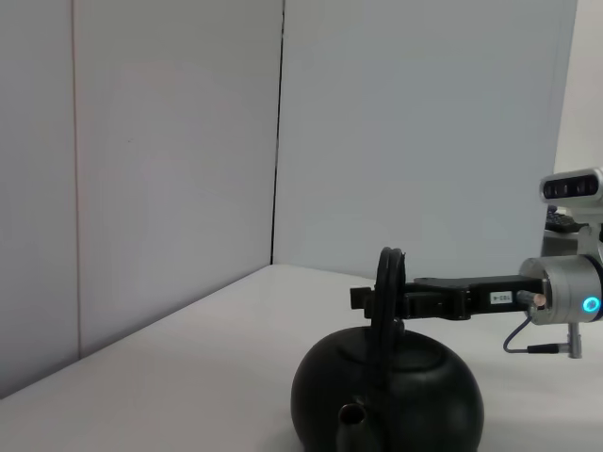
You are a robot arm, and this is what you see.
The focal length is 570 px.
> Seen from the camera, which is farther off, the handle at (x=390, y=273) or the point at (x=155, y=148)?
the point at (x=155, y=148)
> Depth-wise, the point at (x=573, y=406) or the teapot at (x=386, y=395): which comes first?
the teapot at (x=386, y=395)
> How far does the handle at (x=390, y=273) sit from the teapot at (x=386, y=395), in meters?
0.085 m
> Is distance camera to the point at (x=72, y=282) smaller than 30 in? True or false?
true
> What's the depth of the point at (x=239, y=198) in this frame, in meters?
0.827 m
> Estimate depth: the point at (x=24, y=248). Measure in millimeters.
506 mm
